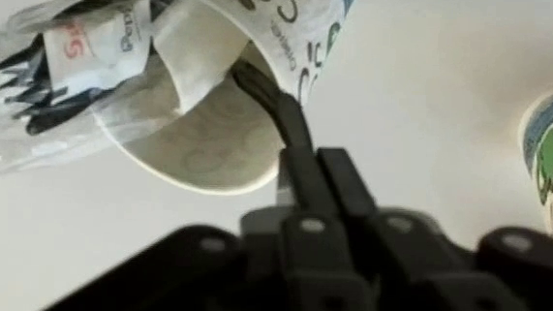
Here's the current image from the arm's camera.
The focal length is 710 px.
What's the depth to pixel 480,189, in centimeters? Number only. 43.1
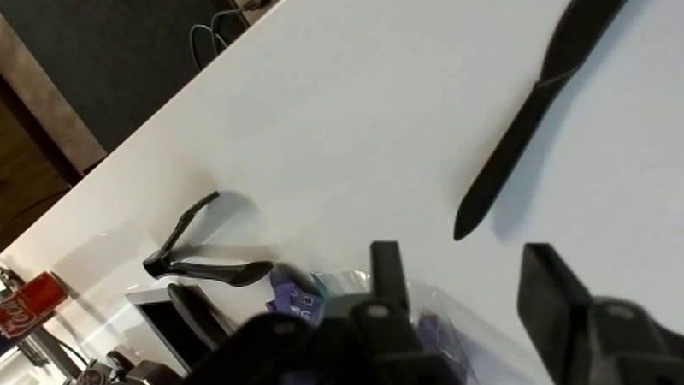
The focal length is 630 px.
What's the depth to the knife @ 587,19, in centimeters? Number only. 21.3
